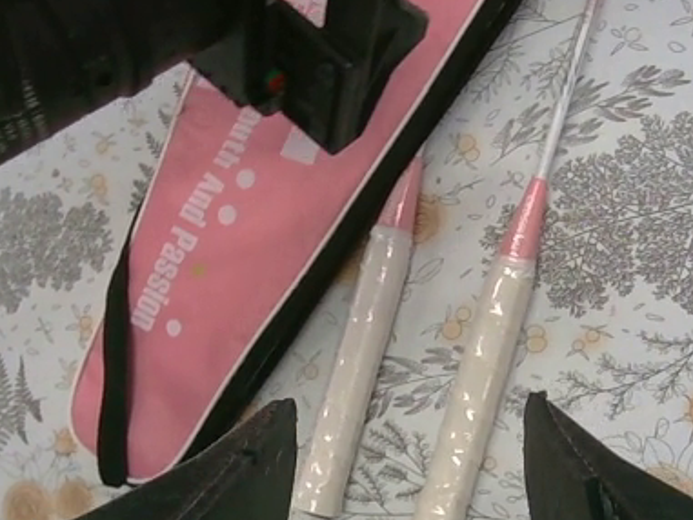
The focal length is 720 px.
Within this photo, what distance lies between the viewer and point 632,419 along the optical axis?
1.155 ft

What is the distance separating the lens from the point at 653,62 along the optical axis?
37.8cm

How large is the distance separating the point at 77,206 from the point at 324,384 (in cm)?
22.2

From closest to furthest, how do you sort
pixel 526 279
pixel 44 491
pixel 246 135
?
pixel 526 279 < pixel 246 135 < pixel 44 491

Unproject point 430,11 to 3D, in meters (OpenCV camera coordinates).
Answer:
(0.047, -0.136, 0.404)

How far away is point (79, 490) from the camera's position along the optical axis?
0.476m

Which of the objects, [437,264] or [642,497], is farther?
[437,264]

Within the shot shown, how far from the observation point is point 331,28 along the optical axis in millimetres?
255

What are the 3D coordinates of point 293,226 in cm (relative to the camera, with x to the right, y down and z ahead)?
(-3.0, -1.9, 42.0)

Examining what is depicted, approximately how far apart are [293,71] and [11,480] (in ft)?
1.240

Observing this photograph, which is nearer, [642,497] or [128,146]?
[642,497]

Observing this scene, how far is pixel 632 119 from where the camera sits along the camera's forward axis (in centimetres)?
37.7

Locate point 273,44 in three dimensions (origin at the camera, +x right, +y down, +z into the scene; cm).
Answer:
(-2.6, -7.8, 27.3)

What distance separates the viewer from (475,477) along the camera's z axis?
0.367 m

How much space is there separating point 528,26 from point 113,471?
0.356 m

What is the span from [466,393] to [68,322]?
0.933ft

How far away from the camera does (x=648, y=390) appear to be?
351 mm

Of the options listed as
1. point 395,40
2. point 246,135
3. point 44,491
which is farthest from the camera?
point 44,491

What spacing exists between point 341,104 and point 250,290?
18.1 cm

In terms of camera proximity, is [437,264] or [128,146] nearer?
[437,264]

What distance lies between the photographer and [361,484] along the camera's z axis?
40.3cm

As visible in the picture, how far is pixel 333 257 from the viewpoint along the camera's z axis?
1.323 feet

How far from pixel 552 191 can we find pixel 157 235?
239 millimetres
